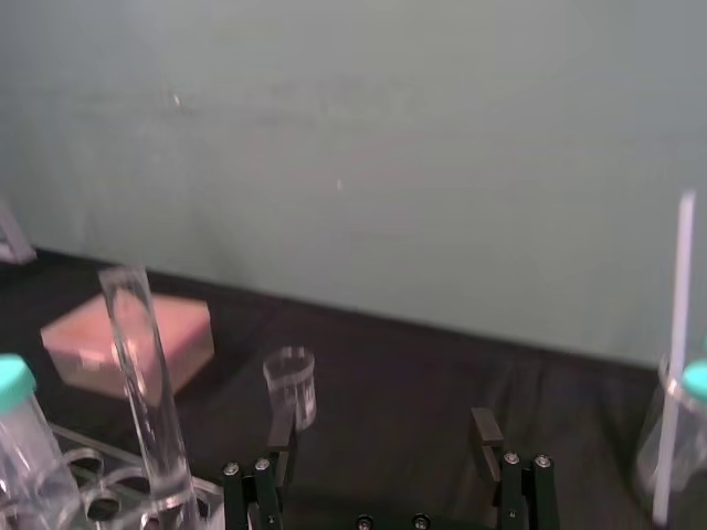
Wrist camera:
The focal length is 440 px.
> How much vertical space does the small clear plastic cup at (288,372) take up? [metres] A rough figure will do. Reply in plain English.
The small clear plastic cup at (288,372) stands 0.05 meters high.
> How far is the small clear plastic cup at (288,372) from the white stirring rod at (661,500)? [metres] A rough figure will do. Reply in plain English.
A string stretched from the small clear plastic cup at (288,372) to the white stirring rod at (661,500) would measure 0.27 meters.
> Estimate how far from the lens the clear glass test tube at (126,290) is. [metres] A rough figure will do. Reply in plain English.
The depth of the clear glass test tube at (126,290) is 0.18 meters.
